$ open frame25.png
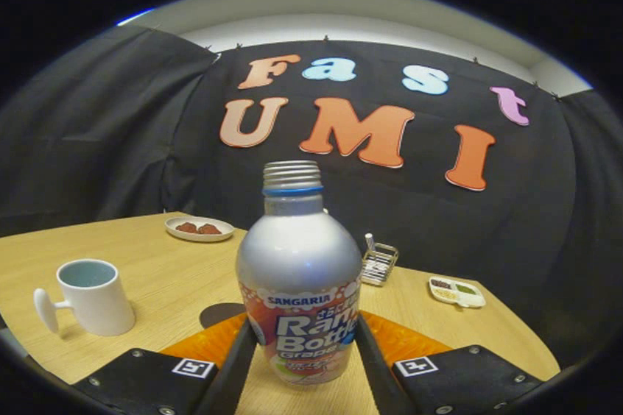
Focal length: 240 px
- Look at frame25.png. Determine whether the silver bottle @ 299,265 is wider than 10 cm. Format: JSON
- {"estimate": false}
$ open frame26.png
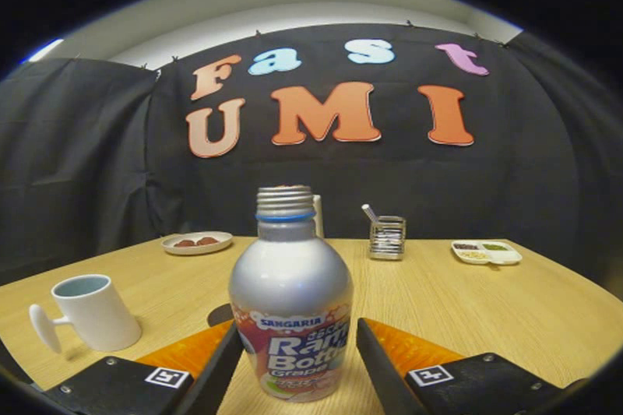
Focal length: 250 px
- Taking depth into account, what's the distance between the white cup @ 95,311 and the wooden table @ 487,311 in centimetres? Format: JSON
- {"estimate_cm": 48.2}
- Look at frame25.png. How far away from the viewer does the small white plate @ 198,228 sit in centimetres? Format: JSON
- {"estimate_cm": 67.9}
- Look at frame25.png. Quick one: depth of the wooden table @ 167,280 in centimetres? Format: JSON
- {"estimate_cm": 38.1}
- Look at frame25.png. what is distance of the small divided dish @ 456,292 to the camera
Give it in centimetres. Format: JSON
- {"estimate_cm": 54.8}
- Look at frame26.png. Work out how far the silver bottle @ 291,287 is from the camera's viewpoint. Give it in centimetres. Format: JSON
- {"estimate_cm": 11.8}
